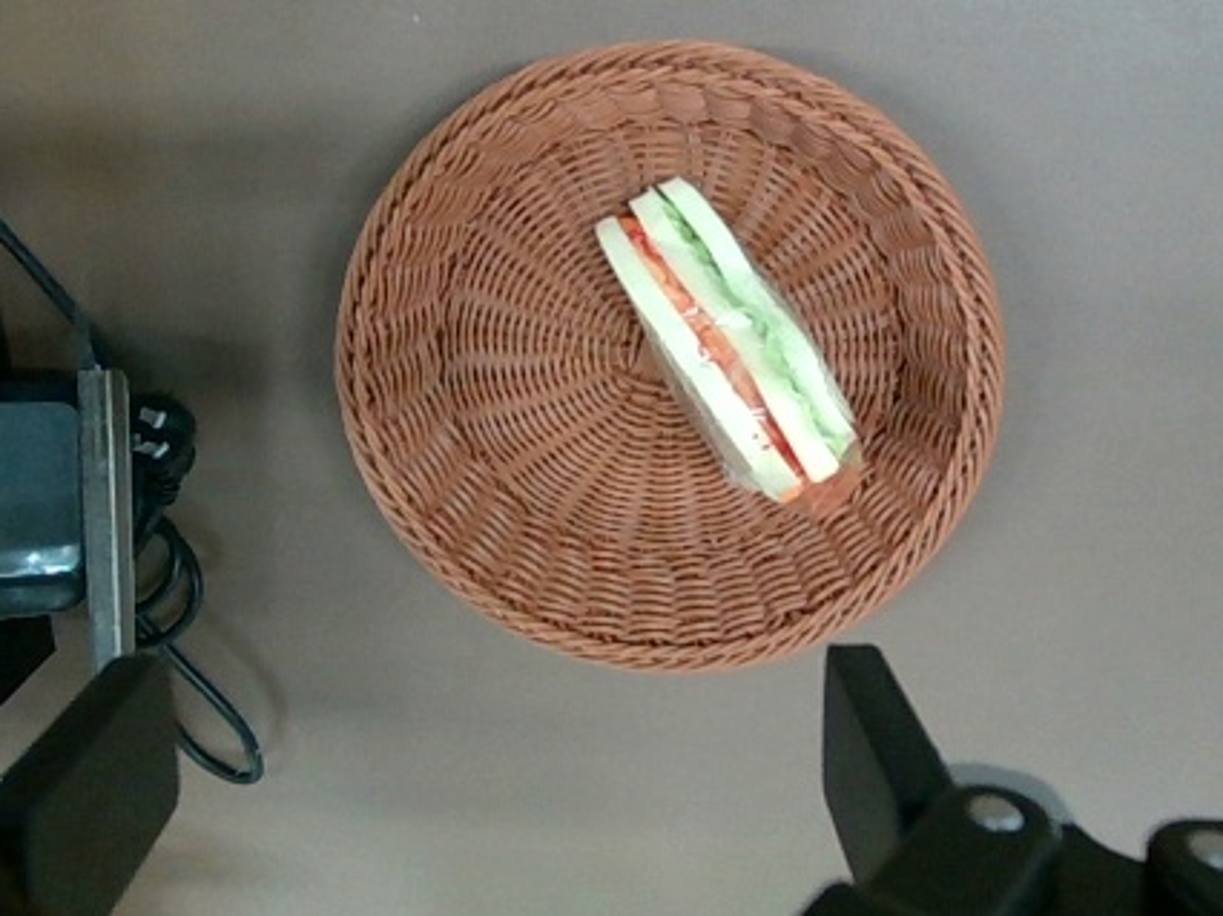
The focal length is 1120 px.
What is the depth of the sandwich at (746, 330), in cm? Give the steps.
Actual size: about 5.3 cm
Edge pixels: (673, 374), (787, 307)
Size in pixels = sqrt((787 - 673)^2 + (374 - 307)^2) = 132 px
Distance from the camera = focal length * actual size / size in pixels = 1120 * 5.3 / 132 = 45.0 cm
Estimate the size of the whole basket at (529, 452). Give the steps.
Actual size: about 28.9 cm
Edge pixels: (337, 354), (1000, 354)
Size in pixels = 1000 - 337 = 663 px
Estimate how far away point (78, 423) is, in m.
0.504
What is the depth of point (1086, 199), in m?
0.512
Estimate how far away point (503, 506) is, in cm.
55.2
